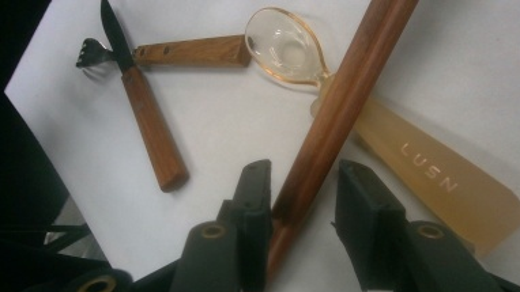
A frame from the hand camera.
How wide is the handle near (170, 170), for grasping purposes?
Somewhere near 14 mm.

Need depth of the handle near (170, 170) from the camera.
Its depth is about 156 mm.

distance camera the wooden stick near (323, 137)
Estimated at 105 mm.

